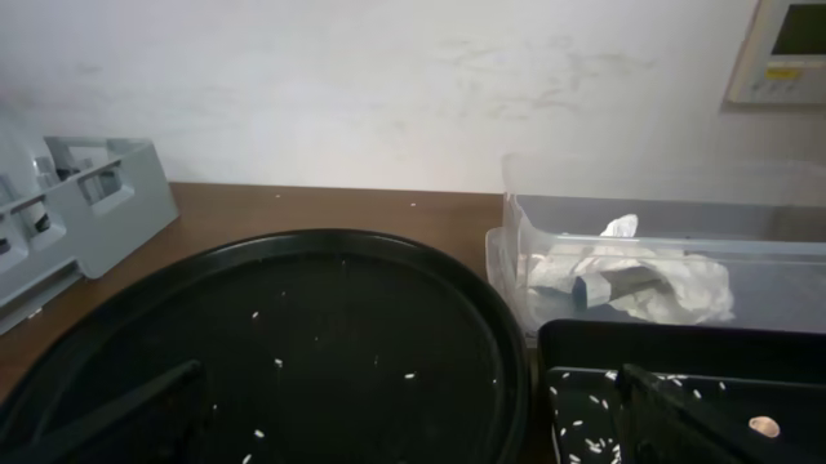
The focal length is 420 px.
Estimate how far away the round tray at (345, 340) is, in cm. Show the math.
Physical span ≈ 36.2 cm
Opposite edges: (53, 346), (523, 346)
Span in pixels = 523 − 53 = 470 px
Distance from the camera = focal length × physical span ÷ span in pixels = 420 × 36.2 ÷ 470 = 32.3 cm
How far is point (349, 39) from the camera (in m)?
0.540
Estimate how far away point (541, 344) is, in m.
0.308
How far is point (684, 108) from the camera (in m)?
0.531
